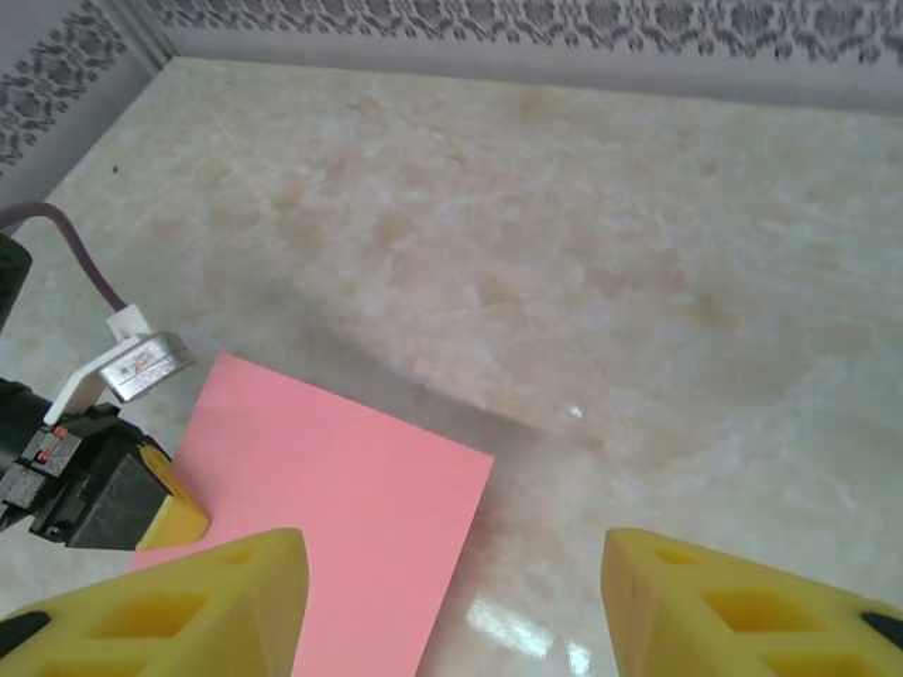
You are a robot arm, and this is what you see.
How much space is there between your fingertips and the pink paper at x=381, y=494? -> 215mm
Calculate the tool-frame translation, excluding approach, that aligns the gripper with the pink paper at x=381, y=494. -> left: 38mm / down: 131mm
